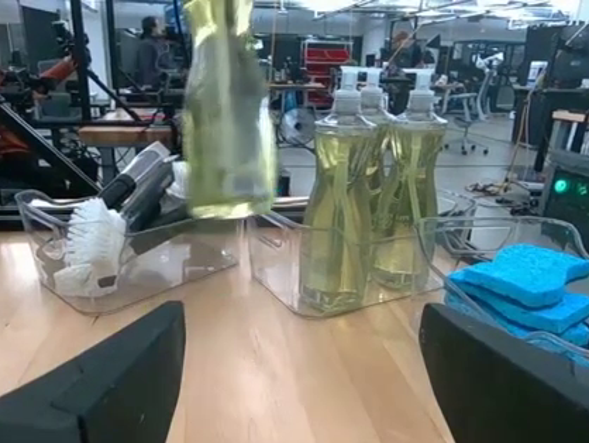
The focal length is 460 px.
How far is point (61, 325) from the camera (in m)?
0.483
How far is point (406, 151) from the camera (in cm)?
51.0
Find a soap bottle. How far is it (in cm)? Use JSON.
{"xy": [336, 239], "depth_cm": 48.3}
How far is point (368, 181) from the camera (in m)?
0.490
